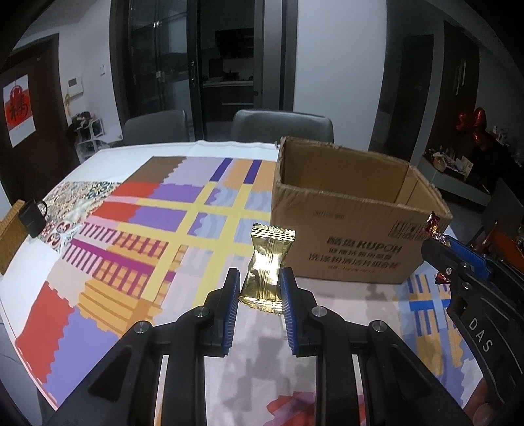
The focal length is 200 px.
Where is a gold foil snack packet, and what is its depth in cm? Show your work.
Location: (267, 267)
Edges: (260, 310), (274, 226)
Apparent size = √((274 - 260)² + (310 - 226)²) = 85 px
True size ≈ 5.5 cm
Distance = focal length · true size / apparent size = 200 · 5.5 / 85 = 12.9 cm
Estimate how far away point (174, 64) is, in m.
1.121
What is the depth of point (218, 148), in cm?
63.8
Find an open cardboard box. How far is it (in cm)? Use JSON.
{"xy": [353, 226], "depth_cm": 19.8}
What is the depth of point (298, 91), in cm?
110.1
